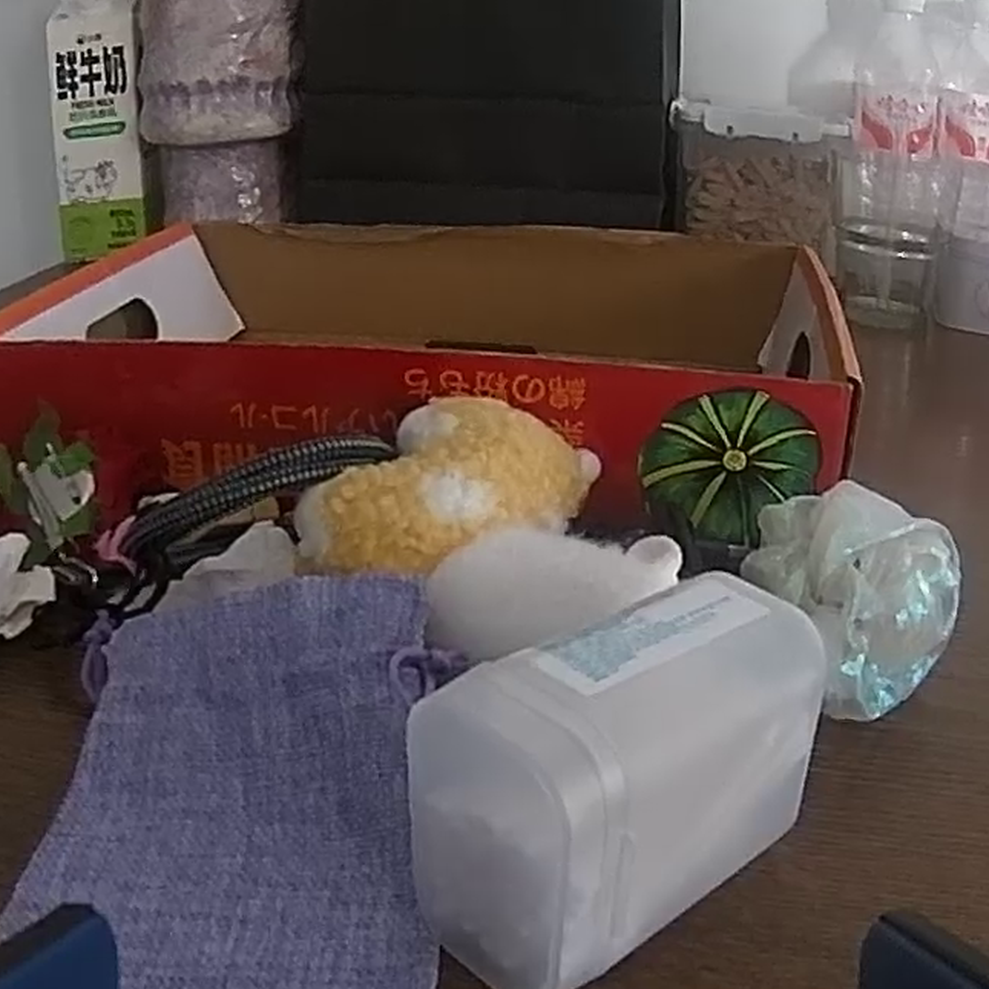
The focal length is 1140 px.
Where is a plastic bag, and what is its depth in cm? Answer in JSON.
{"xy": [868, 568], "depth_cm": 29.6}
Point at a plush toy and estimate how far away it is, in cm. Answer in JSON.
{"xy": [485, 463], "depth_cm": 32.2}
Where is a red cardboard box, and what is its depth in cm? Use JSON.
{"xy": [621, 304], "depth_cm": 56.7}
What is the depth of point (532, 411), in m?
0.369
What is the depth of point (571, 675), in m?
0.214
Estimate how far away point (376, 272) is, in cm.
58.3
